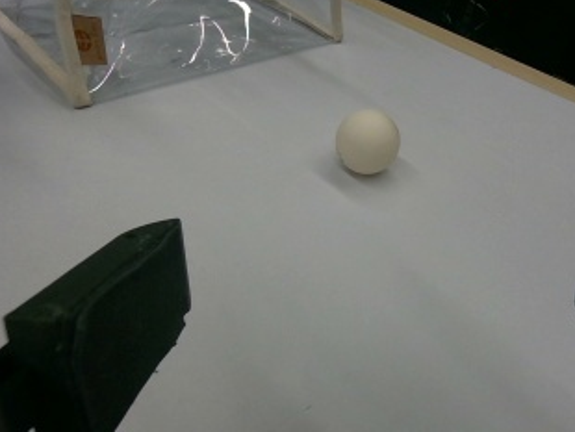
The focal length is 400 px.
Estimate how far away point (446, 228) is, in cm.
23.4
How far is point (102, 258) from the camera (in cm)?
6.8
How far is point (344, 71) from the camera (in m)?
0.363
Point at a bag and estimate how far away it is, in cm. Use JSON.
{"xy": [158, 23], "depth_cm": 39.0}
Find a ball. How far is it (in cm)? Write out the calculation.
Location: (368, 143)
Endpoints: (368, 110), (368, 175)
Size in the image = 175 - 110 = 65 px
Real size ~ 3.9 cm
Distance from the camera = focal length * real size / size in the image = 400 * 3.9 / 65 = 24.0 cm
